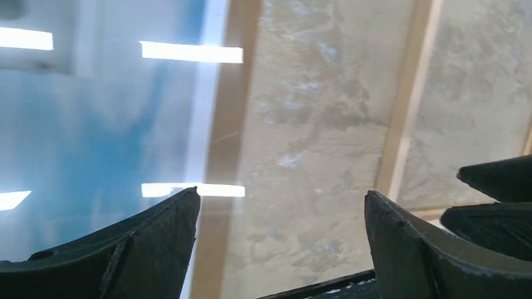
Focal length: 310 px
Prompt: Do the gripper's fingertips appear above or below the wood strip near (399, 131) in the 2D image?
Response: Below.

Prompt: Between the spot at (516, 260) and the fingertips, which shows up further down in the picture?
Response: The spot at (516, 260).

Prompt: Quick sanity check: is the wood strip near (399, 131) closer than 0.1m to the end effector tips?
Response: No.

